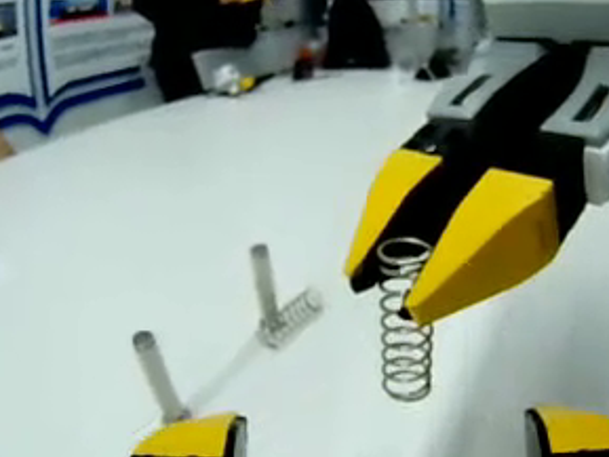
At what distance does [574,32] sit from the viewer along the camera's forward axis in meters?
0.136

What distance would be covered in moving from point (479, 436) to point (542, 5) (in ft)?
0.645

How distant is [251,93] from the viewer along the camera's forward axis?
132.4cm

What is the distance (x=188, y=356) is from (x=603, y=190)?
0.244 m

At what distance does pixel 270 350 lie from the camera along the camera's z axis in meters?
0.269

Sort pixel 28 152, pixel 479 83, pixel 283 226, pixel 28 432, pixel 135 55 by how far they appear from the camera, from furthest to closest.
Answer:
1. pixel 135 55
2. pixel 28 152
3. pixel 283 226
4. pixel 28 432
5. pixel 479 83

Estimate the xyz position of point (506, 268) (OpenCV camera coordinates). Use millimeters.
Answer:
(52, 11, 106)

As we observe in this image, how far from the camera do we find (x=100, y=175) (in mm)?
651

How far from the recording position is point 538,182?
0.103 metres

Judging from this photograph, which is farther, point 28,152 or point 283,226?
point 28,152

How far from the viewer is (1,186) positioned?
2.204 feet

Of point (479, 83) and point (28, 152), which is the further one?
point (28, 152)

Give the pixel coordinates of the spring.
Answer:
(407,329)

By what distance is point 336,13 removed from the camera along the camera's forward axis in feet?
7.325

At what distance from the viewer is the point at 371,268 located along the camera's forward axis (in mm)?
122

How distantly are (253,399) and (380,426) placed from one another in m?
0.070

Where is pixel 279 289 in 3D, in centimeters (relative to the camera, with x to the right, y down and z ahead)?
(-1.9, 4.5, 33.0)

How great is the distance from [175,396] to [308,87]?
1258mm
